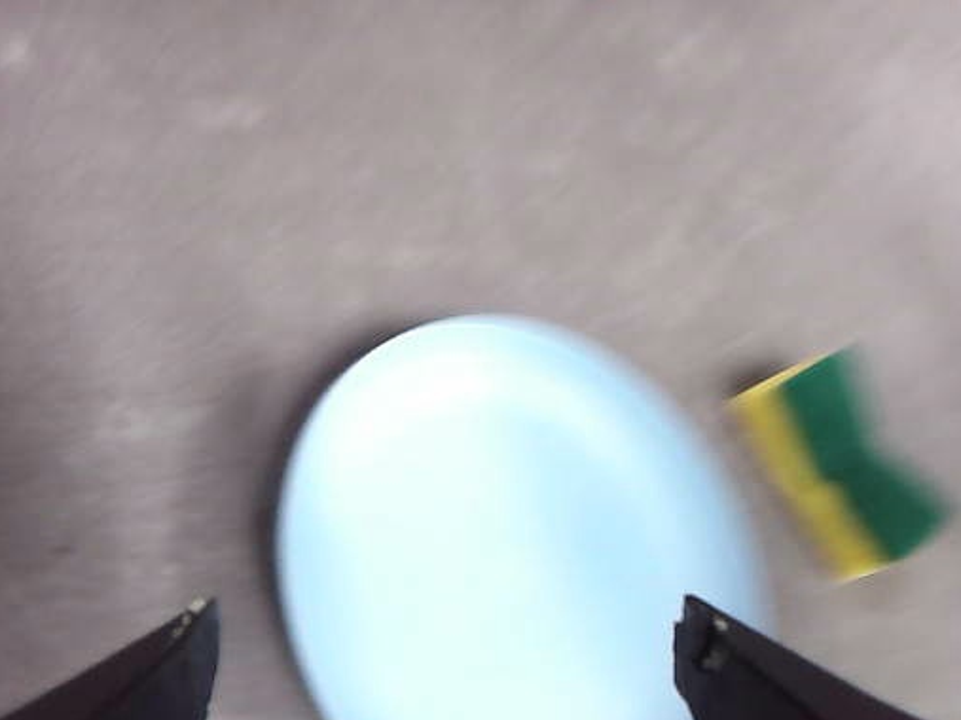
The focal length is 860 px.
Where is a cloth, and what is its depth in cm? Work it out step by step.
Pixel: (842, 459)
Edges: (782, 372), (900, 557)
Span in the image = √((900 − 782)² + (557 − 372)²) = 219 px
True span ≈ 10.2 cm
Depth = focal length × true span / span in the image = 860 × 10.2 / 219 = 40.1 cm
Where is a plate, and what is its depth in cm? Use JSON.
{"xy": [520, 588], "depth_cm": 33.0}
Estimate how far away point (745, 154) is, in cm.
54.0
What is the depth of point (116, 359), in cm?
29.5
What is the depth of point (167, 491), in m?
0.28
